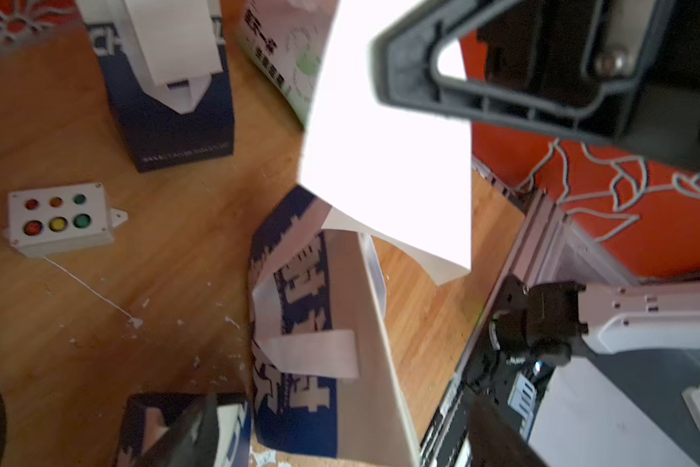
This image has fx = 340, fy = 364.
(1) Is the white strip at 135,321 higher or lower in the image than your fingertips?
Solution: In the image, the white strip at 135,321 appears higher than the fingertips.
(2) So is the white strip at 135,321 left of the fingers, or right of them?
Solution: Looks like left.
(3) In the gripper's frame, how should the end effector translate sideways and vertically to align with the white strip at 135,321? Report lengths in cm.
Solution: Shift 22.7 cm to the left and 17.3 cm down.
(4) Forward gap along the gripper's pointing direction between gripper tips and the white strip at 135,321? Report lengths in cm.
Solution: 22.6 cm in the pointing direction.
